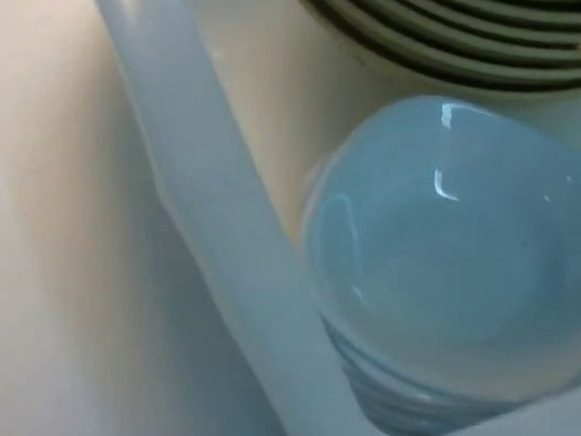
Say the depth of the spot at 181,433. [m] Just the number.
0.434
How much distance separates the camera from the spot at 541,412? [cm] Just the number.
29.2
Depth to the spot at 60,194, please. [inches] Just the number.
19.4
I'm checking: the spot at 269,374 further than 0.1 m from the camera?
Yes.
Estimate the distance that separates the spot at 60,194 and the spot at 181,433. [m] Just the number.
0.137
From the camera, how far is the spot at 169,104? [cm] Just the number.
34.2
